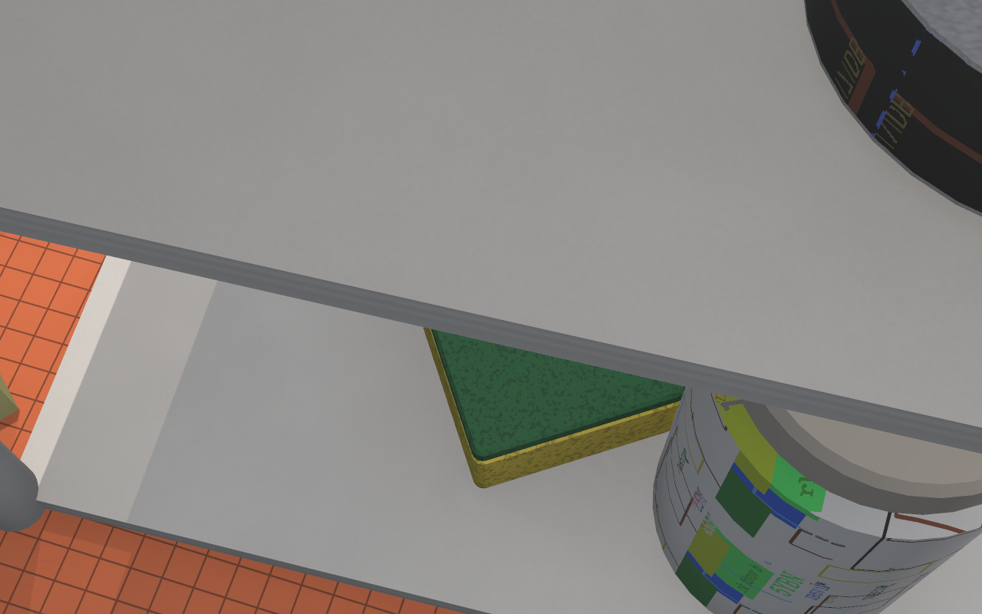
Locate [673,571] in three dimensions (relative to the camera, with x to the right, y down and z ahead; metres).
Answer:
(0.050, 0.073, 0.356)

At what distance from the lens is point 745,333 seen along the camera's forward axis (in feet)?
0.586

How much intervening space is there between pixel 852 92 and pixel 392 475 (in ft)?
0.721

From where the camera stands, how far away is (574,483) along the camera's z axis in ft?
1.224

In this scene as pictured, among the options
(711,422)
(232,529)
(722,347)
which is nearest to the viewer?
(722,347)

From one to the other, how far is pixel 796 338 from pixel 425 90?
66 mm

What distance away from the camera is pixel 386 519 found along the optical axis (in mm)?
369

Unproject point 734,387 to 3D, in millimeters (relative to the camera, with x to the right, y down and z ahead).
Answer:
(34, 11, 181)

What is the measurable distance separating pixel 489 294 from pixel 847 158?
0.187ft

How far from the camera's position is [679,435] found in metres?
0.311

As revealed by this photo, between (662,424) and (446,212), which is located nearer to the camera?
(446,212)

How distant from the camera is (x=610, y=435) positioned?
0.363m

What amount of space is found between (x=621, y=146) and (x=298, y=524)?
0.688ft

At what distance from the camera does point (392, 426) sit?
1.248ft

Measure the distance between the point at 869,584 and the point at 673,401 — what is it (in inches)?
3.26

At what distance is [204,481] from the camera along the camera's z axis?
0.374 m

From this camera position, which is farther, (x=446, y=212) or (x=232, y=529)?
(x=232, y=529)

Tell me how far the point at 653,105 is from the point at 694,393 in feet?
0.352

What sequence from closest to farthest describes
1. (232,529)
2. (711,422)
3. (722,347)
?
(722,347), (711,422), (232,529)

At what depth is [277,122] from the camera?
7.62 inches

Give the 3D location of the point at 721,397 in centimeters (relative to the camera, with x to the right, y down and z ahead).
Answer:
(4.7, 1.9, 26.5)

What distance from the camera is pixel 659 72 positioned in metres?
0.197

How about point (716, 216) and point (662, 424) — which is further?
point (662, 424)
